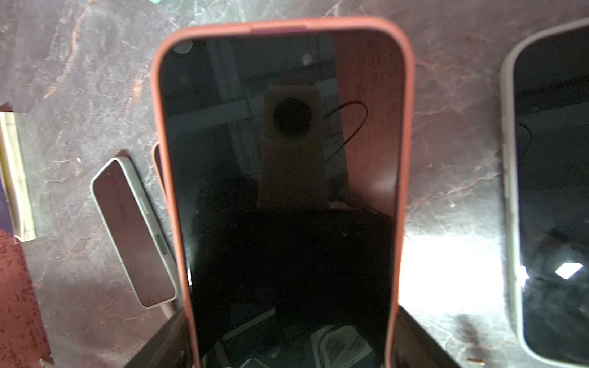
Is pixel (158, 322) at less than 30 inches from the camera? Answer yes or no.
Yes
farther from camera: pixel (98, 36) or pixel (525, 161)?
Pixel (98, 36)
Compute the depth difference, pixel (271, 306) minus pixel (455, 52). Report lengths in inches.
-1.7 inches
